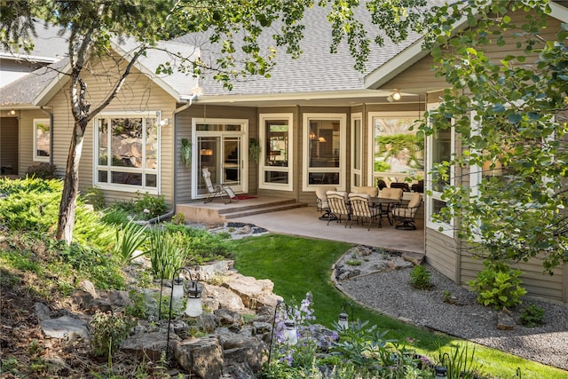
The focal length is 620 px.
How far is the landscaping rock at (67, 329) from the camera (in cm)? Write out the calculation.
Edges: (40, 327), (87, 327)
Actual span ≈ 36.9 cm
Span in the image = 87 - 40 = 47 px
Depth = focal length · actual span / span in the image = 620 · 36.9 / 47 = 486.8 cm
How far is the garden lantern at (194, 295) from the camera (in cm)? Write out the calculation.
Edges: (194, 279), (194, 317)
Actual span ≈ 30.8 cm
Span in the image = 317 - 279 = 38 px
Depth = focal length · actual span / span in the image = 620 · 30.8 / 38 = 502.5 cm
